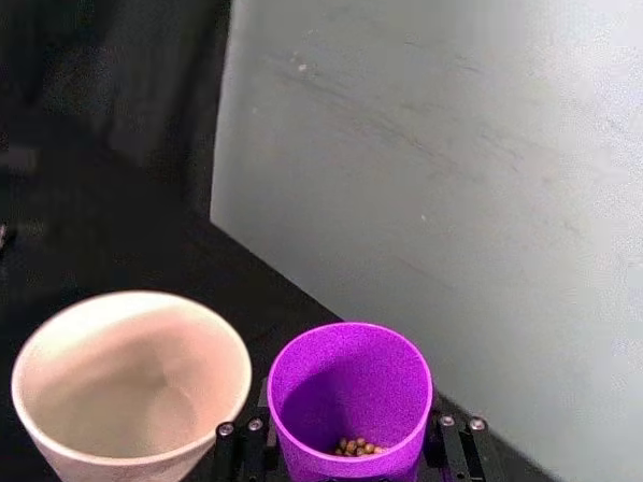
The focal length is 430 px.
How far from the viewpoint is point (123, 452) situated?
0.916ft

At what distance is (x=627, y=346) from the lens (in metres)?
0.59

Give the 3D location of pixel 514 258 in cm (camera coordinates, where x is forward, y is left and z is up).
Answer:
(64.6, -29.4, -2.7)

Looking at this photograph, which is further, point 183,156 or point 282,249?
point 282,249

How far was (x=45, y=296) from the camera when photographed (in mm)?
388

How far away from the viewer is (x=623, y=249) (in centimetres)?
56.4

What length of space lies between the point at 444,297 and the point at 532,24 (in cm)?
42.7

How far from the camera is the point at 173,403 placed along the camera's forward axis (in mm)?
316

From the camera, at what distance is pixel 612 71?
525 millimetres

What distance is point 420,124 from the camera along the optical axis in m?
0.68

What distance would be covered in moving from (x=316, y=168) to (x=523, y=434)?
58.8 centimetres

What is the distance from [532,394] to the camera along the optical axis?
0.69 m

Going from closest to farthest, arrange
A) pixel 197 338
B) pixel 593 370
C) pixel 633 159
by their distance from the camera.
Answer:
1. pixel 197 338
2. pixel 633 159
3. pixel 593 370

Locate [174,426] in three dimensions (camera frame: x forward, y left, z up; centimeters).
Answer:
(30.3, 10.5, -13.3)

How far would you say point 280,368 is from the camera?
0.15m

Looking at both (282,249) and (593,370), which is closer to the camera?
(593,370)

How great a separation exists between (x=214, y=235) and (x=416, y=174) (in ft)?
1.14

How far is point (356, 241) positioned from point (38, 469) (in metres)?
0.60

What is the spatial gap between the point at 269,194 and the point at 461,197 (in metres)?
0.40

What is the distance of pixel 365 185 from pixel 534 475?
502 mm

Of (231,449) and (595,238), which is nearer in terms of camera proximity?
(231,449)

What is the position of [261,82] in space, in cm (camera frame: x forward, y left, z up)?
(83.3, 11.8, 31.5)

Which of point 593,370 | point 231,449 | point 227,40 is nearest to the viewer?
point 231,449
